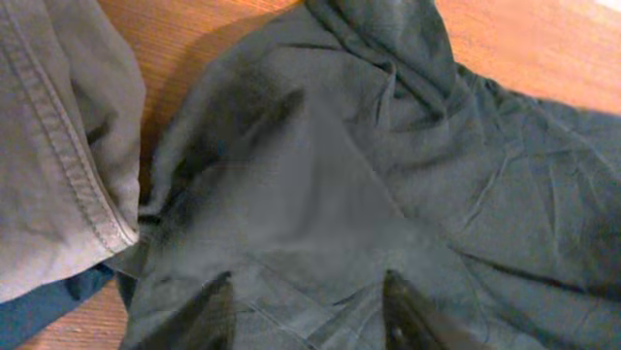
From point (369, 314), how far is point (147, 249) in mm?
153

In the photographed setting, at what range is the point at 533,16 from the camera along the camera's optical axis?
326 mm

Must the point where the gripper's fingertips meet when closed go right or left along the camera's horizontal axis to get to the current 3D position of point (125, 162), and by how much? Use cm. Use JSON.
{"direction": "left", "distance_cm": 9.0}

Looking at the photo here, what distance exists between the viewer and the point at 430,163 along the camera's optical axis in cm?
26.0

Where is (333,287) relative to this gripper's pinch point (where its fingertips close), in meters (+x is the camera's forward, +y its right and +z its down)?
(0.124, 0.016, 0.044)

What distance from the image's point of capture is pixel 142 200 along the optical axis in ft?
0.640

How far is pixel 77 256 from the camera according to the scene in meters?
0.134

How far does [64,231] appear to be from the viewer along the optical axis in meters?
0.130

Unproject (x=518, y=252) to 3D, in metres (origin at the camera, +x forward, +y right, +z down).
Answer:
(0.268, 0.178, 0.065)

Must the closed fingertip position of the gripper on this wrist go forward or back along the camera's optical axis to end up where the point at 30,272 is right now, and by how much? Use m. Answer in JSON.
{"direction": "forward", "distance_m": 0.031}

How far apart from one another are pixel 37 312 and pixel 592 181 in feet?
1.453

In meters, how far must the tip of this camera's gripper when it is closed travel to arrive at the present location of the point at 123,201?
0.103

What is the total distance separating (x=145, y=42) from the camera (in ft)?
0.712

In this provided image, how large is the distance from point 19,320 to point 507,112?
14.88 inches

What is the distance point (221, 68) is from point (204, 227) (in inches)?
4.38

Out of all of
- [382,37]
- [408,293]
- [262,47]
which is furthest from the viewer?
[382,37]

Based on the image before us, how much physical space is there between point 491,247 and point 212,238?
22.3 centimetres

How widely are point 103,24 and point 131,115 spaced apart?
0.060 meters

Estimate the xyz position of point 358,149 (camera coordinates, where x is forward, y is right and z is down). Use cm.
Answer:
(24.5, 3.7, -2.1)

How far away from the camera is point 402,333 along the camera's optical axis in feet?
0.250

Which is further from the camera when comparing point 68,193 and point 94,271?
point 94,271

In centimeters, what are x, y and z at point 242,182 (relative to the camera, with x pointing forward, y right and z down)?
(20.5, -4.5, 0.4)

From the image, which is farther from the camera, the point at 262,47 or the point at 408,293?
the point at 262,47

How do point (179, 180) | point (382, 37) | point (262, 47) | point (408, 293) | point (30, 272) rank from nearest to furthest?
point (408, 293) → point (30, 272) → point (179, 180) → point (262, 47) → point (382, 37)

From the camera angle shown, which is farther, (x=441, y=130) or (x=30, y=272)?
(x=441, y=130)

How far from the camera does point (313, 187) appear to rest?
22.7cm

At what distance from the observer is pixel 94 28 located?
6.71 inches
